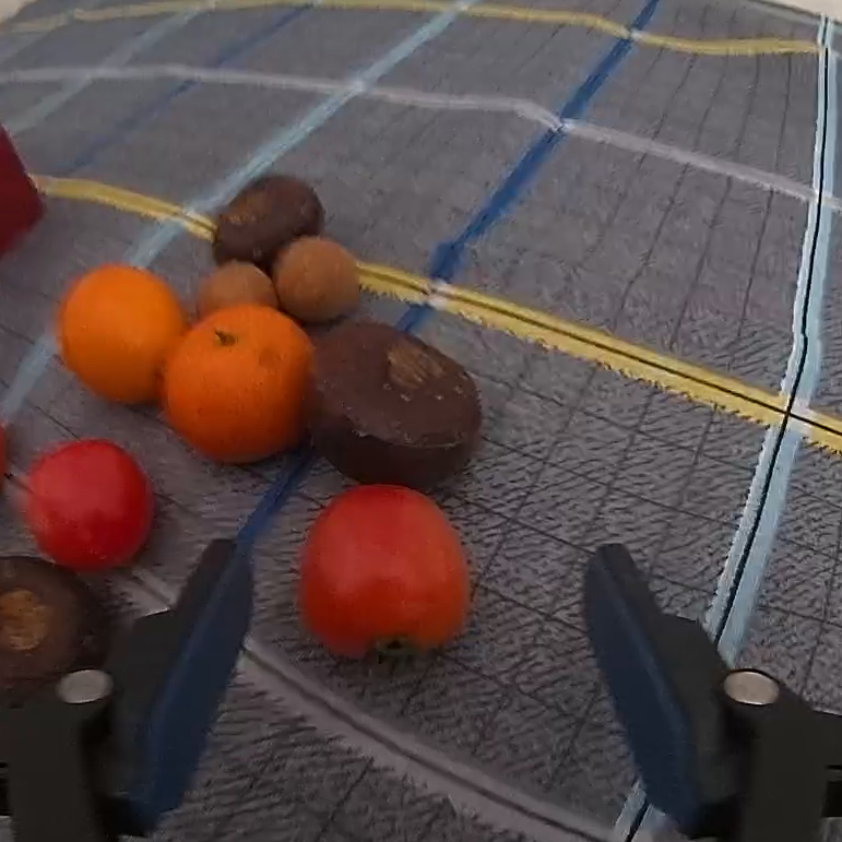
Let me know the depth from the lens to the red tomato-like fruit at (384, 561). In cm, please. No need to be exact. About 11 cm.
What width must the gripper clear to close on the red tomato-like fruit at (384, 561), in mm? About 30 mm.
